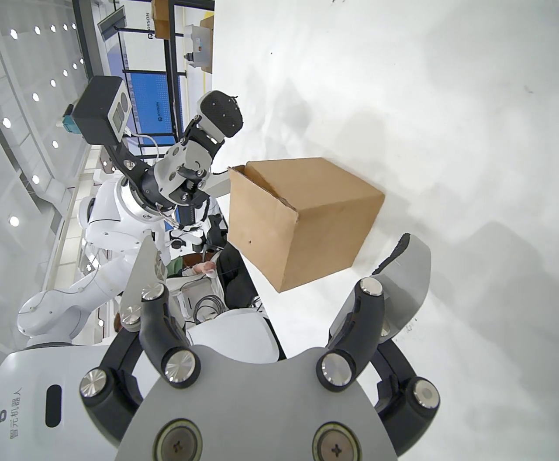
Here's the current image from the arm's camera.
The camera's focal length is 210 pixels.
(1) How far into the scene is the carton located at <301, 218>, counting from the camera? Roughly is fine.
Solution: 13 centimetres
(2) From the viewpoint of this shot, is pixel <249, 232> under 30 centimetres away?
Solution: yes
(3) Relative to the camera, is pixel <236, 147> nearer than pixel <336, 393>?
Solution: no
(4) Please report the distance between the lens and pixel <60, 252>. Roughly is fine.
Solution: 361 centimetres
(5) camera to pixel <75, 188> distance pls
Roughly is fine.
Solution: 414 centimetres
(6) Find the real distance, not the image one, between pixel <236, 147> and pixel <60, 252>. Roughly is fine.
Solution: 496 centimetres
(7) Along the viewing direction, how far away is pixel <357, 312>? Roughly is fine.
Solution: 7 centimetres
